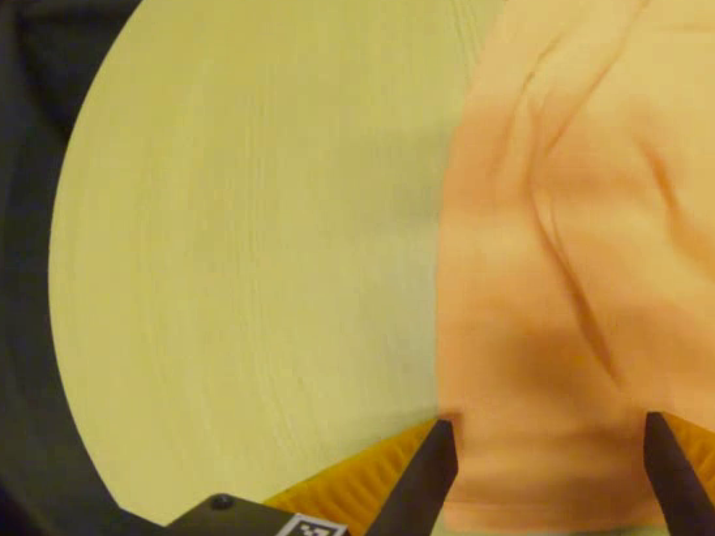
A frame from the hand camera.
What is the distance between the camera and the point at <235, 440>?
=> approximately 200 mm
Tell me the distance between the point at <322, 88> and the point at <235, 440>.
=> approximately 212 mm
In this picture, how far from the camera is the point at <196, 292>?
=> approximately 223 mm
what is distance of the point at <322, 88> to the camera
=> approximately 214 mm
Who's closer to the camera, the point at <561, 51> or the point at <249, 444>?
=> the point at <561, 51>
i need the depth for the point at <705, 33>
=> approximately 127 mm
